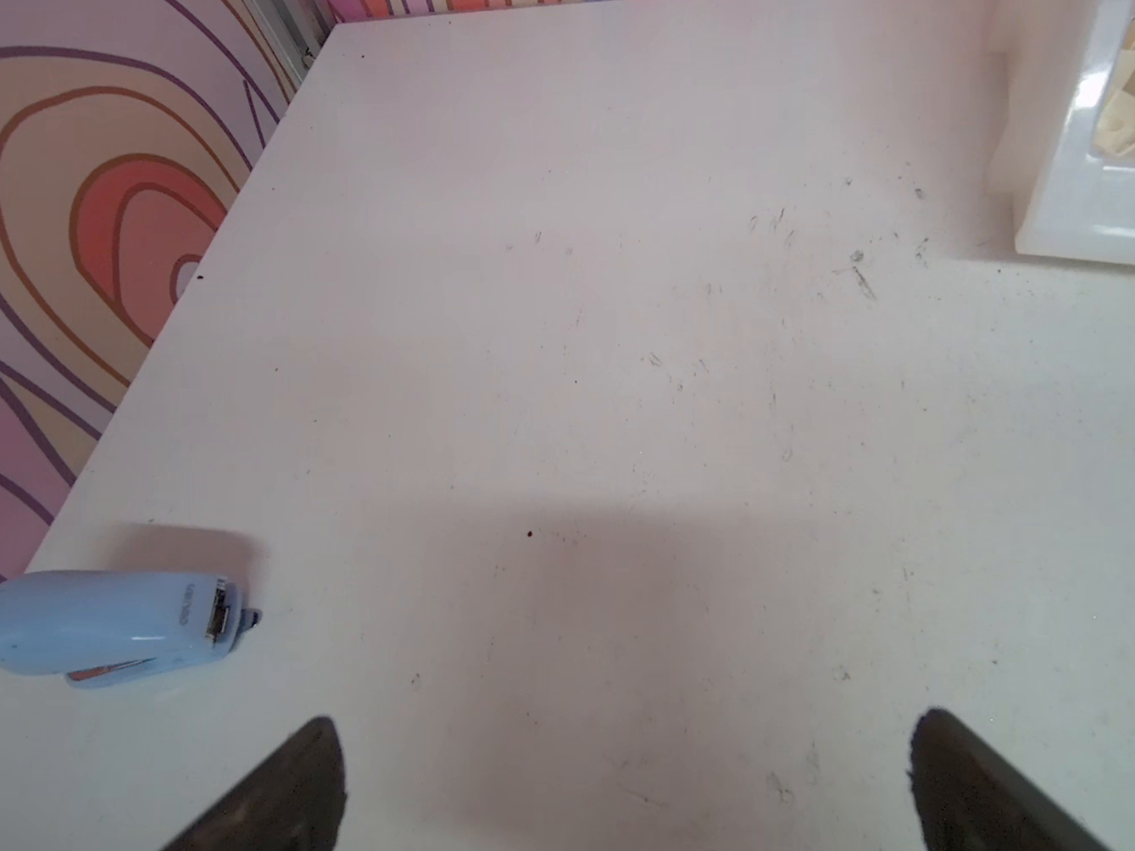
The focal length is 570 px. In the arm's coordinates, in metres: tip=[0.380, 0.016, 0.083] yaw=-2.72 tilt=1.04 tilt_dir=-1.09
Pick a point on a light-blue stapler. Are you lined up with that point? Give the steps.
Light-blue stapler: pixel (92, 626)
Where the gripper would land if it went straight down: (645, 777)
Error right in the image ≈ -0.151 m
Error up in the image ≈ 0.034 m
Image right, in the arm's axes = (cos(yaw), sin(yaw)) = (cos(-2.72), sin(-2.72)) = (-0.912, -0.409)
Image up, in the arm's axes = (-sin(yaw), cos(yaw)) = (0.409, -0.912)
Move = error right × image right + error up × image up = -0.151 × (-0.912, -0.409) + 0.034 × (0.409, -0.912) = (0.152, 0.031) m
New position = tip + move = (0.380, 0.016) + (0.152, 0.031) = (0.532, 0.047) m
Length of the move = √(0.152² + 0.031²) = 0.155 m
Lined up (within 0.02 m)? 0.155 ≥ 0.02, so no
